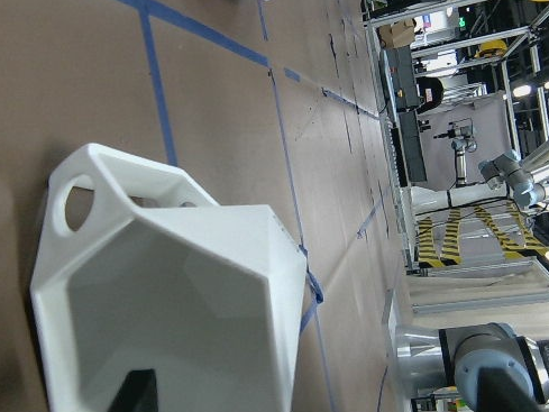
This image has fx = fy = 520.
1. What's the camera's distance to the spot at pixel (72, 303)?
16.5 cm.
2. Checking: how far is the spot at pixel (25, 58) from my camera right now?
17.5 cm.
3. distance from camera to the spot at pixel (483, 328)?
103.1 cm.
